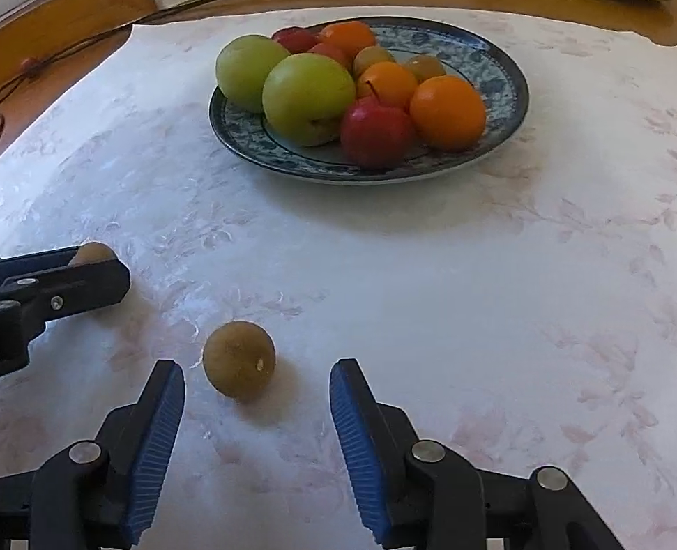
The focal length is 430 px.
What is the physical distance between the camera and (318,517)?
0.114m

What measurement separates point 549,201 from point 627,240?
0.134ft

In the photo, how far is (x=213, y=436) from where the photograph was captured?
5.17 inches

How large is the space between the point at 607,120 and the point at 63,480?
0.922 ft

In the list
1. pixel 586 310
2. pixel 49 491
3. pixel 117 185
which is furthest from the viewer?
pixel 117 185

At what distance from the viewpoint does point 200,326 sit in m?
0.158

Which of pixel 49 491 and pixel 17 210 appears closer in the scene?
pixel 49 491

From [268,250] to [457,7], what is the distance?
0.312 m

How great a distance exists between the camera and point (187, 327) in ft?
0.520

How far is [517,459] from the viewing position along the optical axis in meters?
0.117

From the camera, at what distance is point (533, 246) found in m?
0.162

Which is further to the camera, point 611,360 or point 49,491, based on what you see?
point 611,360

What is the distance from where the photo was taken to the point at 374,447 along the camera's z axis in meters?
0.084

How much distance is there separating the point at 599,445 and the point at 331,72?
184 millimetres

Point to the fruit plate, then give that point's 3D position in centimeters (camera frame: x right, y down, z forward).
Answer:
(502, 72), at (9.9, -11.3, 21.6)

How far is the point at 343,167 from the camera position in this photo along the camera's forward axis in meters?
0.191

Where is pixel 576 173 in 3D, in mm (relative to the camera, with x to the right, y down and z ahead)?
(118, -47, 182)

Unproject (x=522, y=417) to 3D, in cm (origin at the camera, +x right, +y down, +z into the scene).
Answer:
(6.1, 4.5, 12.5)
